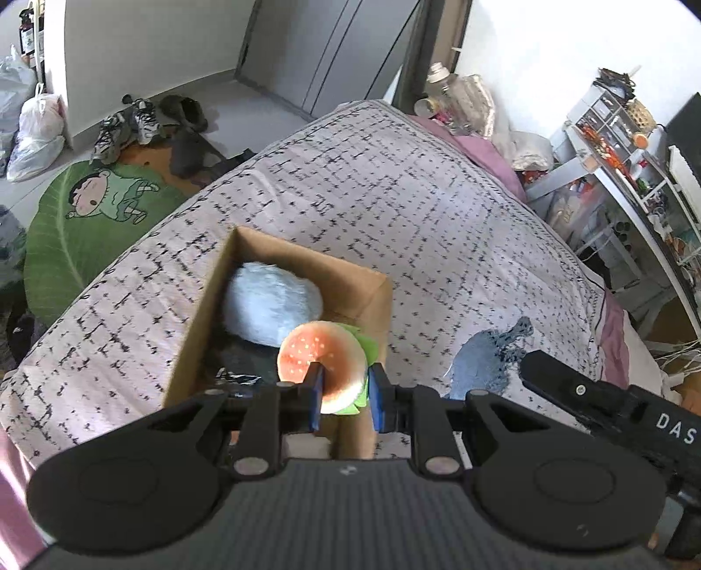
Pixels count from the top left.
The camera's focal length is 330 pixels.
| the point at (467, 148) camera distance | 0.727 m |
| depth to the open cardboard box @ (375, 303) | 0.314 m |
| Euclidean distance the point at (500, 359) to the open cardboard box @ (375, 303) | 0.164 m |
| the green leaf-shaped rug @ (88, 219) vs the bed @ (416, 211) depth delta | 0.206 m |
